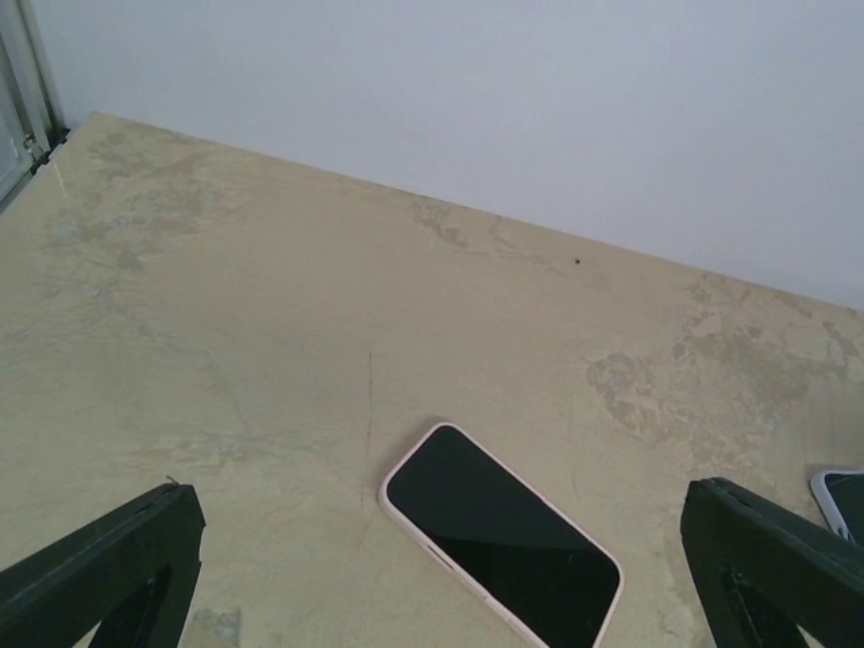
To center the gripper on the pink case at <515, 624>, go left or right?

right

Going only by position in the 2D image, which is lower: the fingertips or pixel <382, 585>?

pixel <382, 585>

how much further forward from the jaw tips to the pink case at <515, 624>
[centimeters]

11.8

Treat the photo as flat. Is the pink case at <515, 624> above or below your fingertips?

below

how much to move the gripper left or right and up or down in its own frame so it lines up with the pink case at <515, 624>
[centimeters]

right: 4.2 and down: 20.0

